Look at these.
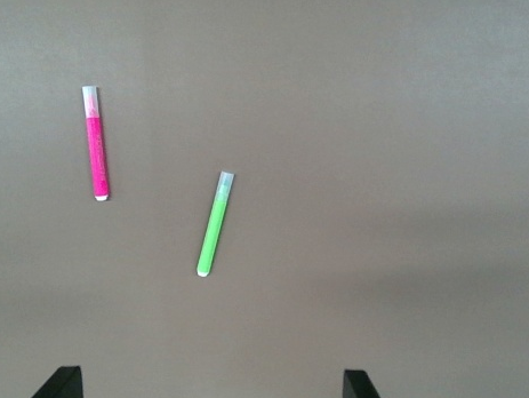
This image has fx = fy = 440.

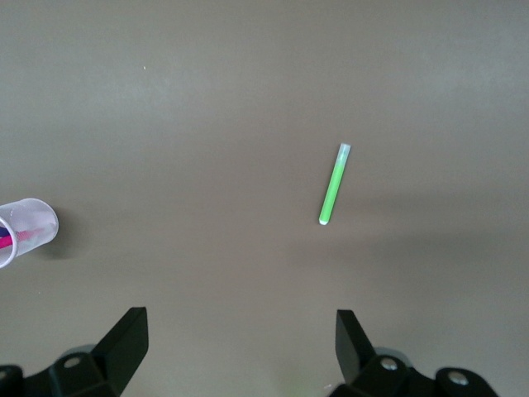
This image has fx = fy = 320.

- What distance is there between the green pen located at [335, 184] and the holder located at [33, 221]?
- about 47.7 centimetres
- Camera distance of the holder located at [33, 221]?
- about 49.3 centimetres
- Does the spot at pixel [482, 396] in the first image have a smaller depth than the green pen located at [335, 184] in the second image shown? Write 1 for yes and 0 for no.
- 0
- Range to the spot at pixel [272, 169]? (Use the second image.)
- about 51.5 centimetres
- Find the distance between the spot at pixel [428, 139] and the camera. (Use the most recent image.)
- about 49.7 centimetres
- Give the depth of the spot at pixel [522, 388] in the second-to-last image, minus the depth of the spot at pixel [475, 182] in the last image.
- 8.7 centimetres
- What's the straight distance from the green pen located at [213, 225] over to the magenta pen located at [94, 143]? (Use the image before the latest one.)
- about 16.9 centimetres
